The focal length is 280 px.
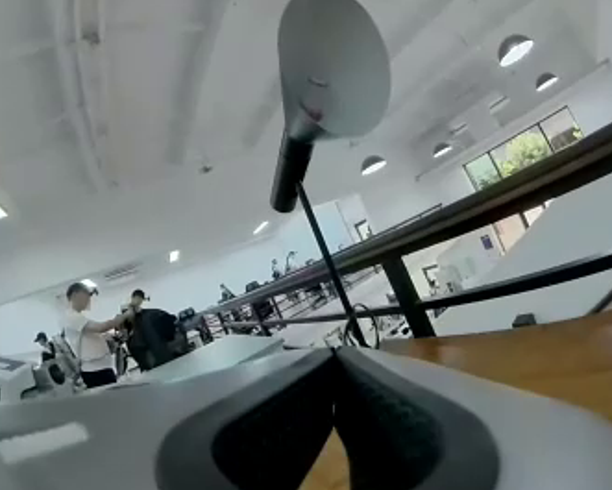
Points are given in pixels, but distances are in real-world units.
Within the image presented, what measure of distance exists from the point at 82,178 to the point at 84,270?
196.5 cm

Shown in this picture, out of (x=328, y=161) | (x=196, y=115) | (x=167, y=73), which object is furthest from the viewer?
(x=328, y=161)

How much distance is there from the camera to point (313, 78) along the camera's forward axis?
0.26 metres

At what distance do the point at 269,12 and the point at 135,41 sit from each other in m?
1.65

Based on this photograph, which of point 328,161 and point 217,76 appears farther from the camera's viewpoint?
point 328,161

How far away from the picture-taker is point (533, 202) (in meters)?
0.49

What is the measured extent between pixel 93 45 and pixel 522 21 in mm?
6923

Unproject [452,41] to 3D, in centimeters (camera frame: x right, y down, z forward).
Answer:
(267.1, -374.7, 395.0)

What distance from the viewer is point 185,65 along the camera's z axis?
124.05 inches

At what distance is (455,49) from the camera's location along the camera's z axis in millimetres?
4156

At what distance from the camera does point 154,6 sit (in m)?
2.15

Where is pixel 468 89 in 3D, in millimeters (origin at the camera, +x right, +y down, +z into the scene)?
(3861, -3671, 5377)

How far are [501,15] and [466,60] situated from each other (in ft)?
3.92

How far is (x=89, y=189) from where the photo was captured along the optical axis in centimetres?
458.0

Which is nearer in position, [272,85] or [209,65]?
[209,65]

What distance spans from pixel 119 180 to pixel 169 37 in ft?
10.26

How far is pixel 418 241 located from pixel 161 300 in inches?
252.98

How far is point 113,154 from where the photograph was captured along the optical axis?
4.04 metres

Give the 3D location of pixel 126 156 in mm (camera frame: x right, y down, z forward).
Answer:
(-3114, -1454, 4267)

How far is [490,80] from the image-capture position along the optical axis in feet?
16.56

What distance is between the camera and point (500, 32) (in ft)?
12.23

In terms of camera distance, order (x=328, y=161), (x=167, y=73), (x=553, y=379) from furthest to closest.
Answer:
(x=328, y=161) → (x=167, y=73) → (x=553, y=379)
